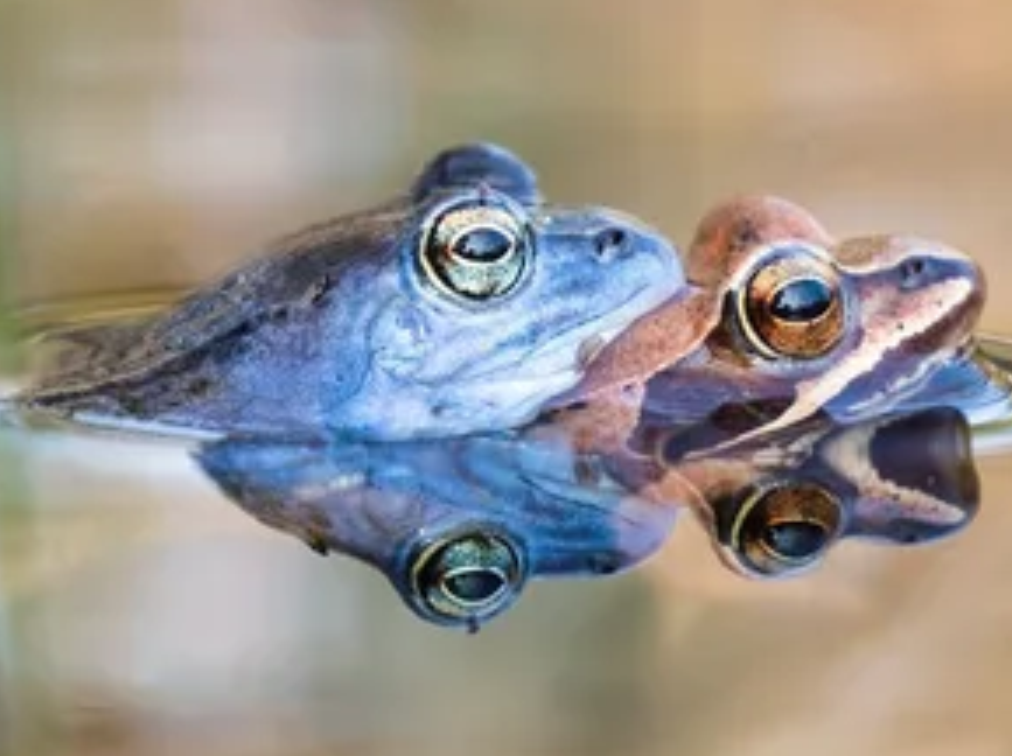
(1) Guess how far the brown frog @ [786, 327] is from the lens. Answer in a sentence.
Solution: Looking through the camera, the brown frog @ [786, 327] is about 10.3 inches away.
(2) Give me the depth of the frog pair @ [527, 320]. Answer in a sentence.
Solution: The estimated depth of the frog pair @ [527, 320] from the camera is 10.4 inches.
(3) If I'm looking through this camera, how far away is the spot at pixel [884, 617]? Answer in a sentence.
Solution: In this image, the depth of the spot at pixel [884, 617] is roughly 9.1 inches.
